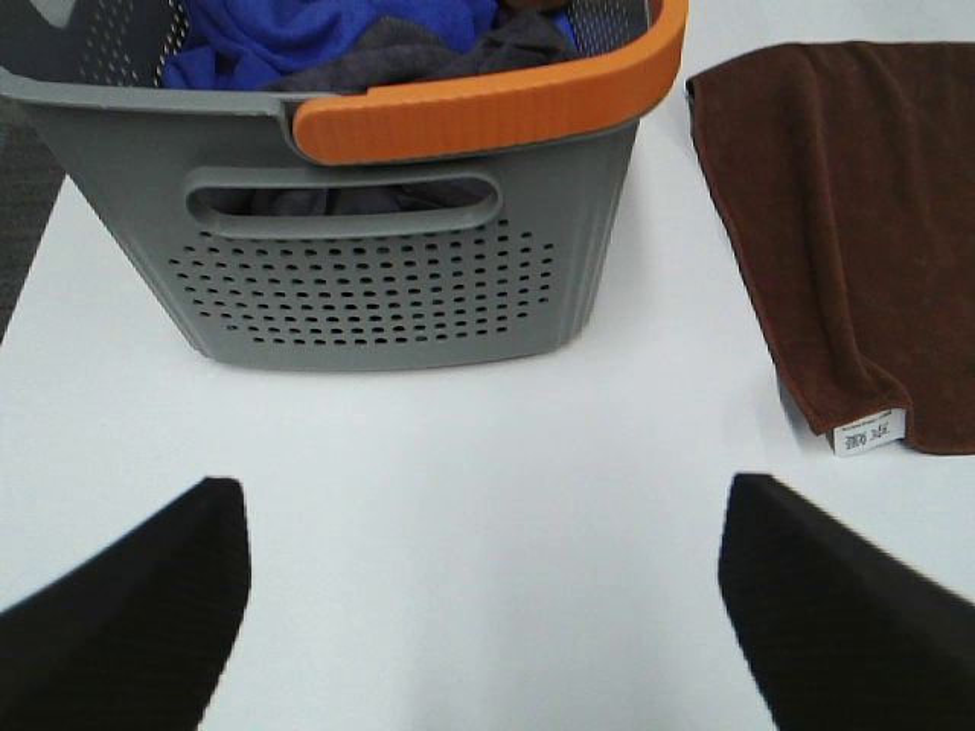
### Does aligning the hand with the towel at (853, 213) involve moving right? Reply YES or NO.
YES

### Along the gripper's forward direction, how far do the fingertips have left to the towel at (853, 213)?
36.5 centimetres

